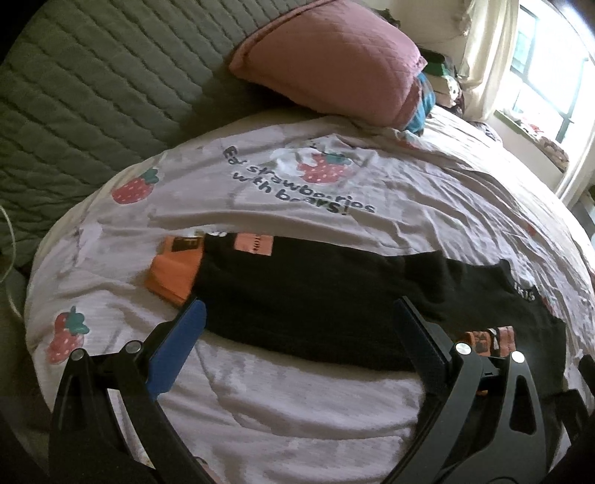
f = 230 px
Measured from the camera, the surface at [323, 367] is 17.8 centimeters away.
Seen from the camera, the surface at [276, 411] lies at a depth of 13.8 centimeters.
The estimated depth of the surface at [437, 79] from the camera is 107.5 centimeters.
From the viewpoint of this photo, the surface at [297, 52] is 40.0 centimeters away.
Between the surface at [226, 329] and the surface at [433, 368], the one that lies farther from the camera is the surface at [226, 329].
